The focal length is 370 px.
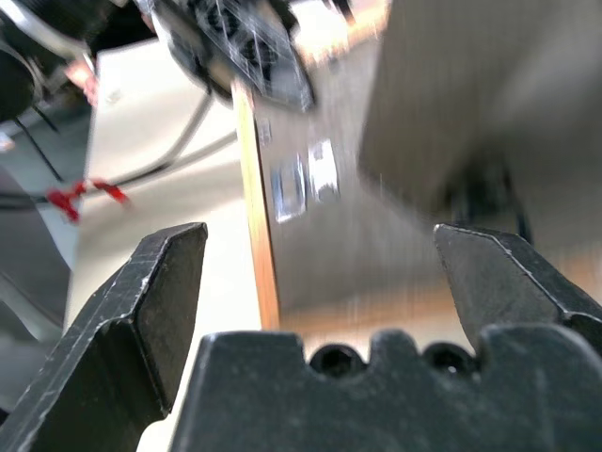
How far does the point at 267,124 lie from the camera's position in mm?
161

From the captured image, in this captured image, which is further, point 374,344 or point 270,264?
point 270,264

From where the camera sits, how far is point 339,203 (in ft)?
0.486

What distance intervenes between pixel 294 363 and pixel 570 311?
0.153ft

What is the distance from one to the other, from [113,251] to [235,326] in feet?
0.458

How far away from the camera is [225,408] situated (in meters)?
0.044

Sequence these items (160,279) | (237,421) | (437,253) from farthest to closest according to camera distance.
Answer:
(437,253) → (160,279) → (237,421)

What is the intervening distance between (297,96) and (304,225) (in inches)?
2.10

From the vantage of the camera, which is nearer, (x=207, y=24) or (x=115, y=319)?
(x=115, y=319)

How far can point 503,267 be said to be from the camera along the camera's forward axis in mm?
75

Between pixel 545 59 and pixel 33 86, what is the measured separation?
29.3 cm

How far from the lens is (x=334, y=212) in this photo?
148 mm

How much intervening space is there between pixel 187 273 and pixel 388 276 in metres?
0.076

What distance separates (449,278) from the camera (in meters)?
0.103

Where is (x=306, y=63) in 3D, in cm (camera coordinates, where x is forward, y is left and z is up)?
(15.5, -0.4, 6.8)

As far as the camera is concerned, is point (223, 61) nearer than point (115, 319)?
No

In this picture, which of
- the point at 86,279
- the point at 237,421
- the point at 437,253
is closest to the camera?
the point at 237,421

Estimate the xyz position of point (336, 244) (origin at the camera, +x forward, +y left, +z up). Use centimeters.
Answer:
(14.5, -1.6, -0.7)

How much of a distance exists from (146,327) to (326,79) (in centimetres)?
12.6

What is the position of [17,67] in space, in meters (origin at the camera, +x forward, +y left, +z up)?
(0.245, 0.187, 0.106)

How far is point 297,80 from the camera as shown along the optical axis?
0.153 m

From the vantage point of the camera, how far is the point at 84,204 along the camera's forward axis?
35.5 cm

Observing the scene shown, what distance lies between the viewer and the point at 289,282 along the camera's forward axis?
147 millimetres
